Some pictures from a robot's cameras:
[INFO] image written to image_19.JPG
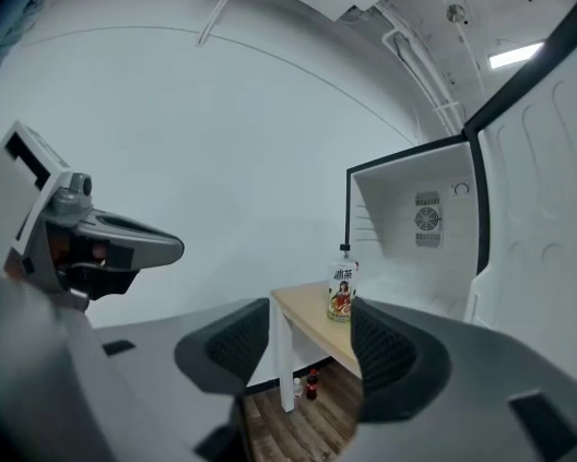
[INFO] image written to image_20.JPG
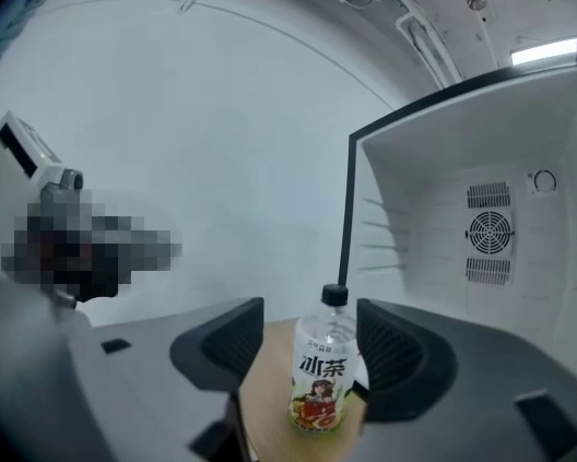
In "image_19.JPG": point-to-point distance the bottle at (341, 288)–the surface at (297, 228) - 53 cm.
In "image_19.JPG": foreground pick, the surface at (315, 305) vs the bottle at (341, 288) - The bottle at (341, 288).
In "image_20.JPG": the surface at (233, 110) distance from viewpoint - 54 cm.
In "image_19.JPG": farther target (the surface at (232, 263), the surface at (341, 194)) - The surface at (341, 194).
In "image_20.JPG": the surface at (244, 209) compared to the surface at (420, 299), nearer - The surface at (420, 299).
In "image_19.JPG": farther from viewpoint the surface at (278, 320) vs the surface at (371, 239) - The surface at (278, 320).
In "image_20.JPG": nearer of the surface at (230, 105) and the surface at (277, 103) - The surface at (230, 105).
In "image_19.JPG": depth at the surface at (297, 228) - 92 cm.
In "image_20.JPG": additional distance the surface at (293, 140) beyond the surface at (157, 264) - 18 cm.
